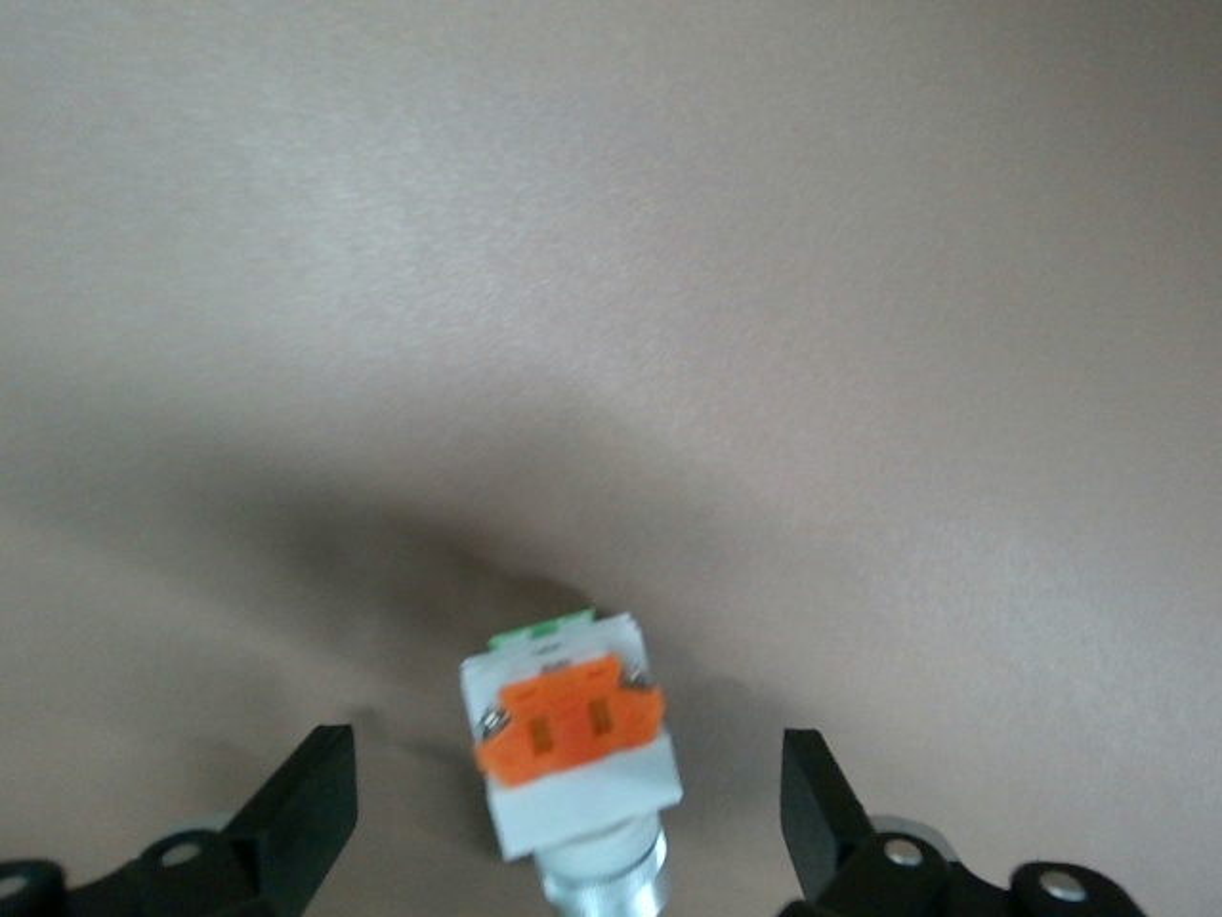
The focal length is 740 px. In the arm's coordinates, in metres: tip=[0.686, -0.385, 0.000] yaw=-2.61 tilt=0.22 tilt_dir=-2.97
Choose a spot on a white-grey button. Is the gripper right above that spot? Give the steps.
White-grey button: pixel (573, 757)
Where the gripper would land: (570, 746)
Gap right in the image ~ -0.002 m
Gap up in the image ~ 0.008 m
Image right, in the arm's axes = (cos(yaw), sin(yaw)) = (cos(-2.61), sin(-2.61)) = (-0.862, -0.507)
Image up, in the arm's axes = (-sin(yaw), cos(yaw)) = (0.507, -0.862)
Move = gap right * image right + gap up * image up = -0.002 * (-0.862, -0.507) + 0.008 * (0.507, -0.862) = (0.006, -0.006) m
Target = tip + move = (0.686, -0.385) + (0.006, -0.006) = (0.692, -0.391) m
Length of the move = sqrt(0.006**2 + (-0.006)**2) = 0.008 m
Lined up (within 0.02 m)? 0.008 < 0.02, so yes
